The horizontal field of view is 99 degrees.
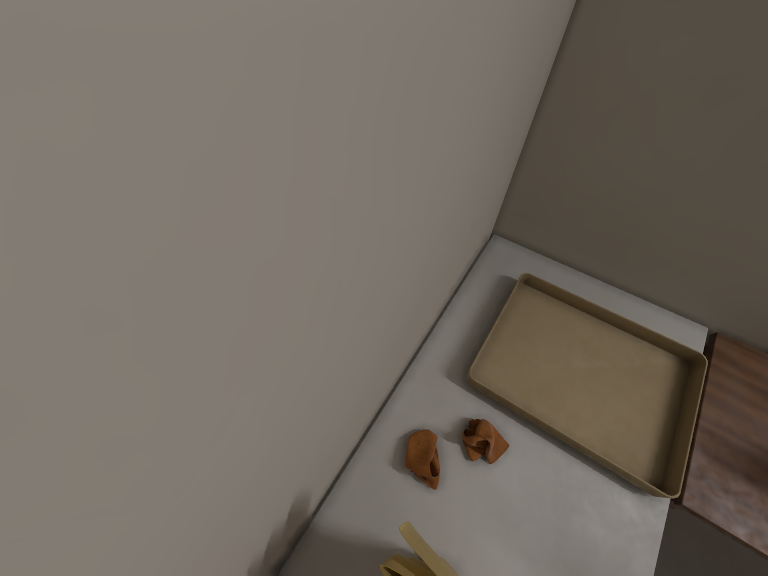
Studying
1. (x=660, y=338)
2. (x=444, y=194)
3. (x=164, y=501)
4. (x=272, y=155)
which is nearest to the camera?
(x=272, y=155)

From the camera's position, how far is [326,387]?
450 millimetres

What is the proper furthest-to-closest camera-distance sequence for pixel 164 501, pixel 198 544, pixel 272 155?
1. pixel 198 544
2. pixel 164 501
3. pixel 272 155

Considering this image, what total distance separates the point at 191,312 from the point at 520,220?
1.09 meters

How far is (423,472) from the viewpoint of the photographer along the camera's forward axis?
2.543 feet

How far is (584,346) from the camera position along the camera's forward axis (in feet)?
3.16

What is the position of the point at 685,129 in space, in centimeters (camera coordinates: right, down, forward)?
(61.7, -32.5, 66.8)

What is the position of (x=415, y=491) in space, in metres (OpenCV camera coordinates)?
(0.078, 0.506, 0.812)

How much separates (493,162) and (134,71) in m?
0.67

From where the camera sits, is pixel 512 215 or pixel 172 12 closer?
pixel 172 12

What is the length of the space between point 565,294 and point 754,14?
2.194 ft

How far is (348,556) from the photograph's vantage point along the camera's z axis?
0.76m

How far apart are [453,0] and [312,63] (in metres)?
0.17

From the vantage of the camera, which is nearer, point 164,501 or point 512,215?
point 164,501

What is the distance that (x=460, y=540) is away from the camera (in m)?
0.76

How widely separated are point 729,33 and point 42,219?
2.976 feet

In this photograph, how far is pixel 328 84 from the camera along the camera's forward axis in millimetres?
193

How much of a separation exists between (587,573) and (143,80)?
1070 mm

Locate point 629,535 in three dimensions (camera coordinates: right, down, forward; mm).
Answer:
(563, 567, 748)

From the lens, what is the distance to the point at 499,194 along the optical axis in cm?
94.2

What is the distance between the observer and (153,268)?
0.507ft

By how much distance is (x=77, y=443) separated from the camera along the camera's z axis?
6.46 inches

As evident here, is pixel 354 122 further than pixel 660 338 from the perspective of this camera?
No
